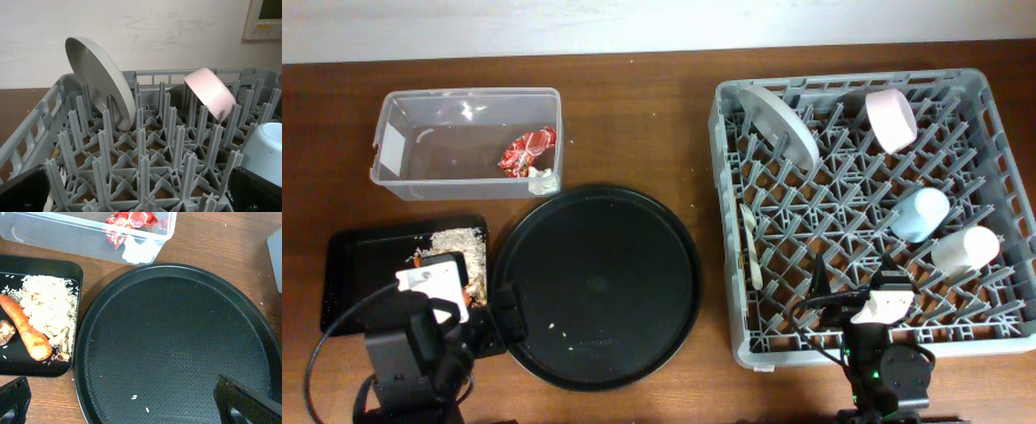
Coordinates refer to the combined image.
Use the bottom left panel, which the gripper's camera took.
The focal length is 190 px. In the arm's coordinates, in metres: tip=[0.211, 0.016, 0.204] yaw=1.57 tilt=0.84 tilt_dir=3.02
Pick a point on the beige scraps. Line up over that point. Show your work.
Beige scraps: at (50, 309)
Spot straight below the gripper: (103, 390)
Error right in the picture ≈ -0.090 m
Error up in the picture ≈ 0.118 m
Picture right, in the arm's axes = (cos(yaw), sin(yaw)) = (cos(1.57), sin(1.57)) = (0.001, 1.000)
Picture up, in the arm's axes = (-sin(yaw), cos(yaw)) = (-1.000, 0.001)
Move = error right · picture right + error up · picture up = -0.090 · (0.001, 1.000) + 0.118 · (-1.000, 0.001) = (-0.118, -0.090) m
Goal = tip + move = (0.211, 0.016) + (-0.118, -0.090) = (0.093, -0.074) m
Distance to move = √((-0.118)² + (-0.090)²) = 0.148 m
Lined up already (within 0.02 m)? 0.148 ≥ 0.02, so no
